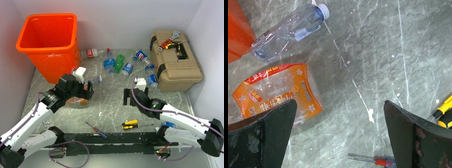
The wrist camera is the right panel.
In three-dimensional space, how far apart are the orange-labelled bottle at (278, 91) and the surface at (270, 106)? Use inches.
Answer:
1.3 in.
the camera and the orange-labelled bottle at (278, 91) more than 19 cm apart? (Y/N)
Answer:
Y.
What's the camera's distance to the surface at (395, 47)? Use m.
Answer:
0.367 m.
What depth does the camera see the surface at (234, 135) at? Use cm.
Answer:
6.9 cm.
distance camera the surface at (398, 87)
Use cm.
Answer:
35.9 cm.
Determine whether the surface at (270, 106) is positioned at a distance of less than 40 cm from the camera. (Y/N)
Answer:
Y.
